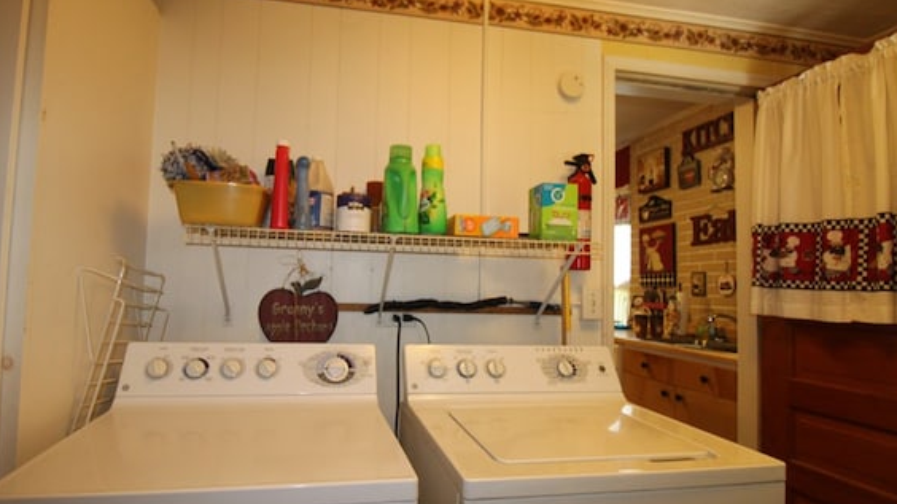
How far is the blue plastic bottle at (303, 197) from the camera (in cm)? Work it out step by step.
Opposite edges: (302, 155), (301, 229)
Actual span ≈ 23.2 cm
Span in pixels = √((302 − 301)² + (229 − 155)²) = 74 px
Focal length ≈ 420 px
Depth = focal length × actual span / span in pixels = 420 × 23.2 / 74 = 131.7 cm
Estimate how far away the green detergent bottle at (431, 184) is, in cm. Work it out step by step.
Opposite edges: (433, 144), (433, 235)
Actual span ≈ 29.2 cm
Span in pixels = 235 − 144 = 91 px
Depth = focal length × actual span / span in pixels = 420 × 29.2 / 91 = 134.8 cm
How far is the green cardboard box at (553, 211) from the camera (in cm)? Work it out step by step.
Opposite edges: (553, 182), (553, 241)
Actual span ≈ 19.7 cm
Span in pixels = 241 − 182 = 59 px
Depth = focal length × actual span / span in pixels = 420 × 19.7 / 59 = 140.2 cm
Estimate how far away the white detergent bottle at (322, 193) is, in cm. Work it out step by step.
Opposite edges: (321, 159), (322, 229)
Actual span ≈ 22.3 cm
Span in pixels = √((322 − 321)² + (229 − 159)²) = 70 px
Depth = focal length × actual span / span in pixels = 420 × 22.3 / 70 = 133.8 cm
